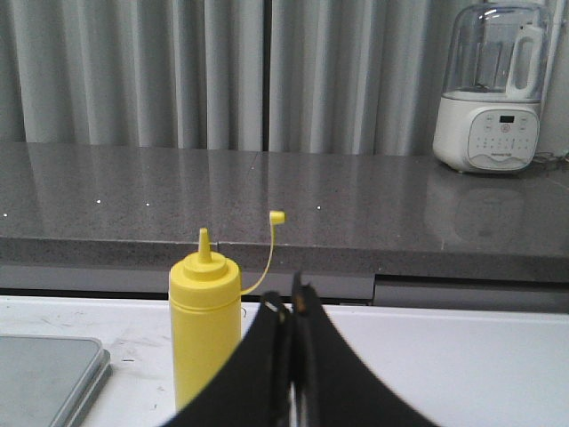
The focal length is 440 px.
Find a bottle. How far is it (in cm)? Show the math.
Location: (206, 277)
Edges: (171, 319), (240, 319)
Size in pixels = 240 - 171 = 69 px
True size ≈ 5.9 cm
Depth = focal length * true size / size in pixels = 440 * 5.9 / 69 = 37.6 cm
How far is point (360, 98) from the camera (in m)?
1.144
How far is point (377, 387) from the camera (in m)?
0.071
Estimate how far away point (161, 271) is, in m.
0.635
